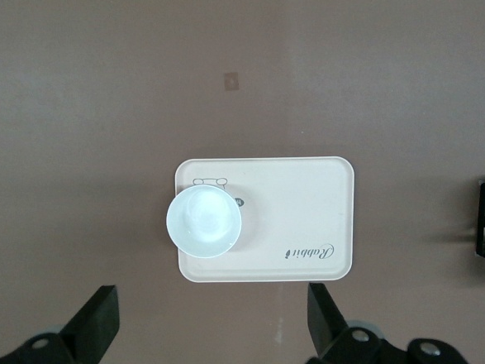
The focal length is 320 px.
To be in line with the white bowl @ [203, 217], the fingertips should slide 4.3 cm to the left.
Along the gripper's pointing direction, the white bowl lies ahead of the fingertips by 37.9 cm.
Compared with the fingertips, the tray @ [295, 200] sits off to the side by 11.5 cm to the right.
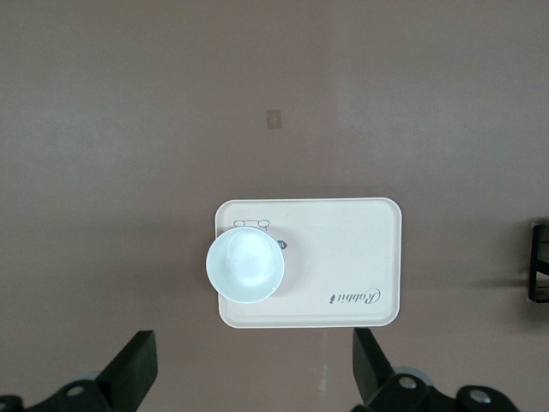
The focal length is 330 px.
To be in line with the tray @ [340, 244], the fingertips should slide 11.5 cm to the right.
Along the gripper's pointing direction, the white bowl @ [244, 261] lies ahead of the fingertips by 37.7 cm.
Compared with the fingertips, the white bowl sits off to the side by 4.3 cm to the left.
